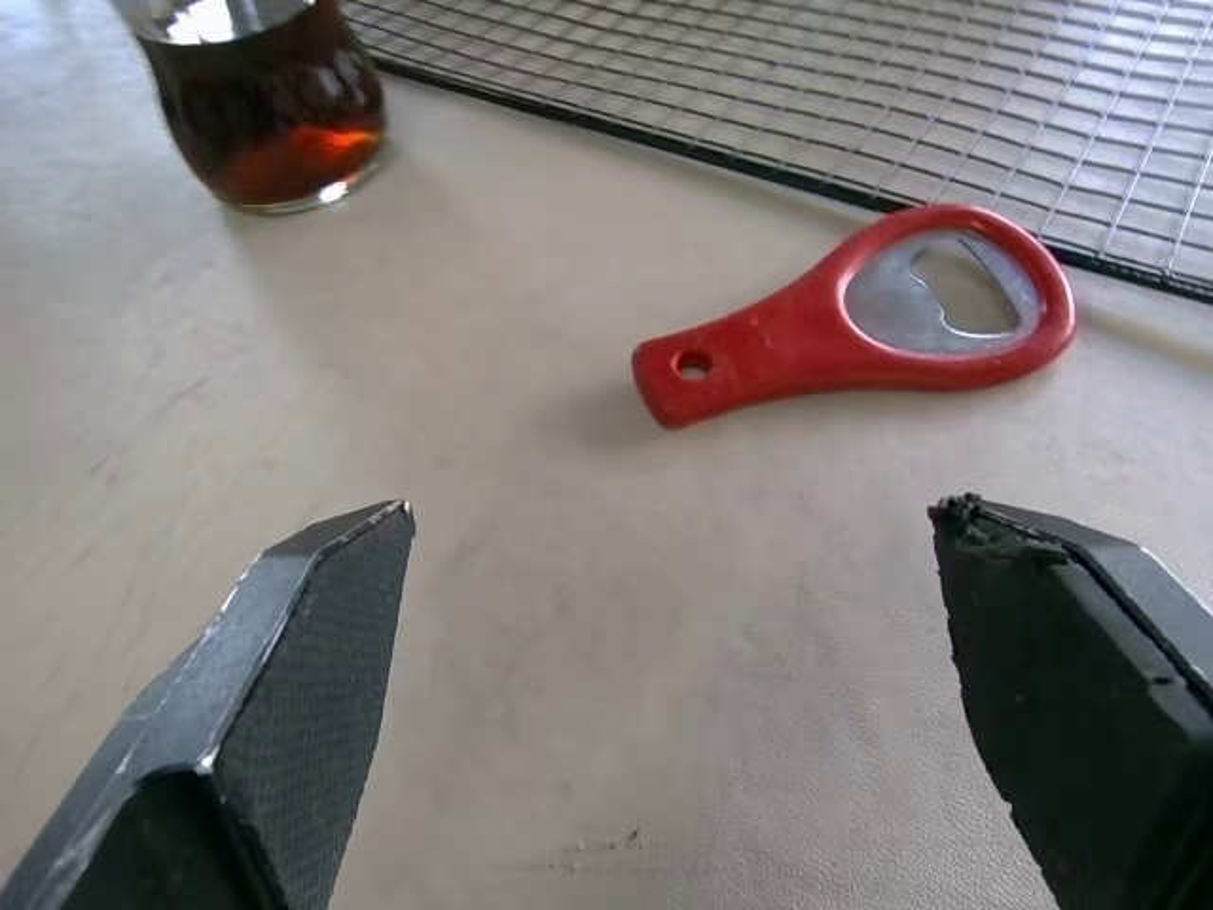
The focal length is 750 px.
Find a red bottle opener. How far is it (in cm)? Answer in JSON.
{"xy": [793, 342], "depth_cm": 16.0}
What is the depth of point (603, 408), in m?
0.16
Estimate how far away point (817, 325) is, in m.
0.16
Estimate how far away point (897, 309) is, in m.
0.17
